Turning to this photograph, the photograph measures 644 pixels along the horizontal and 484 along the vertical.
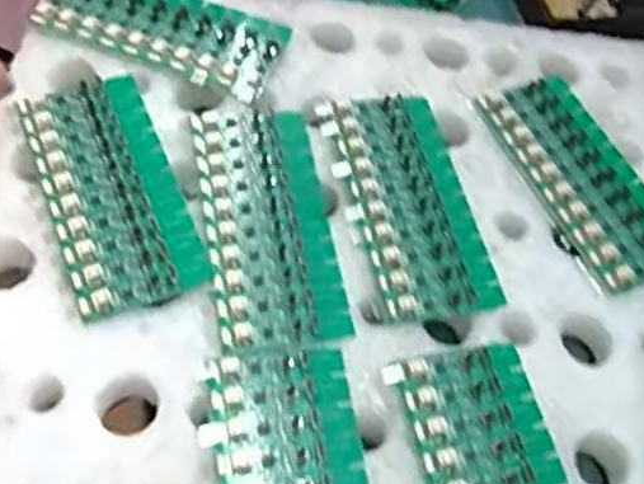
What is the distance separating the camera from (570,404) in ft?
1.238

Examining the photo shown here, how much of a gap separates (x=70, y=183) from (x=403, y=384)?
188 millimetres

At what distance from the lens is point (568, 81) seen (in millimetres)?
495

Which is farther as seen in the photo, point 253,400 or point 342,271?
point 342,271

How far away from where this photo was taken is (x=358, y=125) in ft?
1.454

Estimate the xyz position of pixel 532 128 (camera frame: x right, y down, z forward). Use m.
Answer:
(0.120, -0.064, 0.459)

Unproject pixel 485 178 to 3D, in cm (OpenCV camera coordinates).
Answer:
(9.0, -3.5, 44.2)

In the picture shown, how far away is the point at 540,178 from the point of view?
0.438 m

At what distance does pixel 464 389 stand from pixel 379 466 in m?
0.054

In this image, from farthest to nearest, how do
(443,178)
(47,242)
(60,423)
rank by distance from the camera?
1. (443,178)
2. (47,242)
3. (60,423)

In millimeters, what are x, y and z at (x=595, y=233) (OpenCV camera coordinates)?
(142, -5, 419)

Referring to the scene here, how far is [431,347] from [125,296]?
144mm

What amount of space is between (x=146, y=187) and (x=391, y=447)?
0.569 ft

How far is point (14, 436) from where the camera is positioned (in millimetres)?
341

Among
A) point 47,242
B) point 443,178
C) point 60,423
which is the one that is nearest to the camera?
point 60,423

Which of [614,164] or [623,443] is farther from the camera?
[614,164]

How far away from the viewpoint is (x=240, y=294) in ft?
1.243

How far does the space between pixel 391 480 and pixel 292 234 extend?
0.428ft

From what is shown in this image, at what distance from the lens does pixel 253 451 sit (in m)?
0.340

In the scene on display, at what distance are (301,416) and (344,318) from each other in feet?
0.177

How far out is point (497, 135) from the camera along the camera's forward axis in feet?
1.492

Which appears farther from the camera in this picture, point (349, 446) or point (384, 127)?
point (384, 127)

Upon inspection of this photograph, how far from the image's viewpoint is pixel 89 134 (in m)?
0.421
